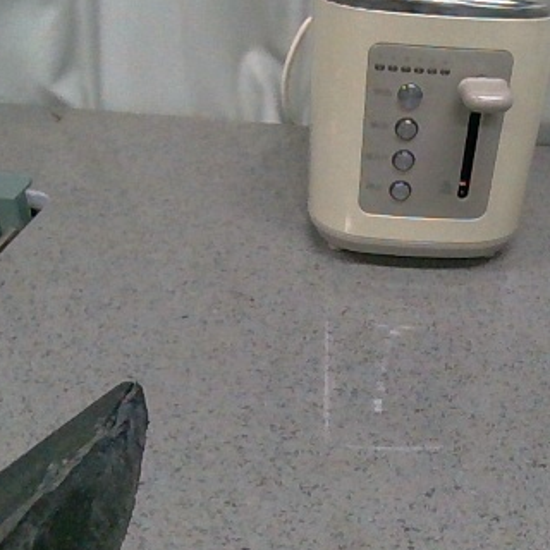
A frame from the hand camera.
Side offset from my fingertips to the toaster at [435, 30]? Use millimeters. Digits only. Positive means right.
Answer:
+33
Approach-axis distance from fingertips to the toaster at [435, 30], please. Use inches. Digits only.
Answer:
13.1
